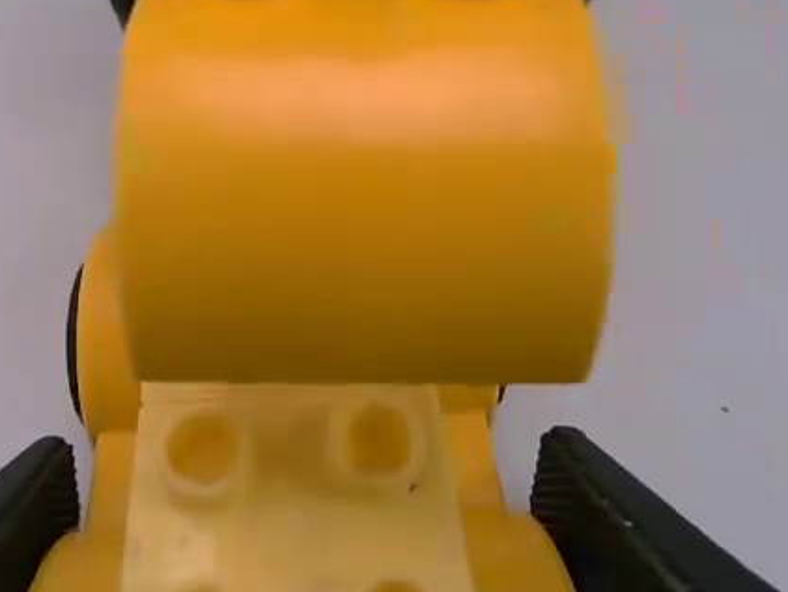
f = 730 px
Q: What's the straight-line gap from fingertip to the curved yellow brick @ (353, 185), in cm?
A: Approx. 6.0 cm
